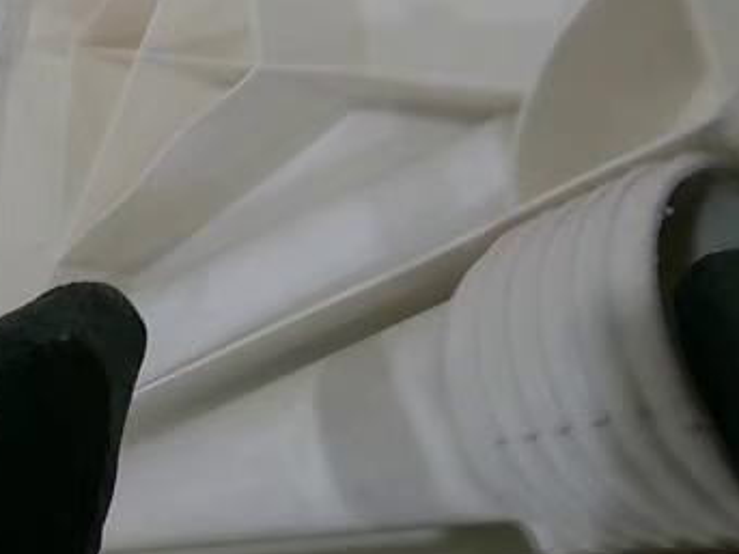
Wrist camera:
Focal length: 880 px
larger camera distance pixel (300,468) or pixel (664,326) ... pixel (300,468)
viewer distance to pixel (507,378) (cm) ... 10
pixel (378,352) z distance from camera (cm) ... 14
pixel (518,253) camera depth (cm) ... 11
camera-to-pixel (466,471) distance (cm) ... 12
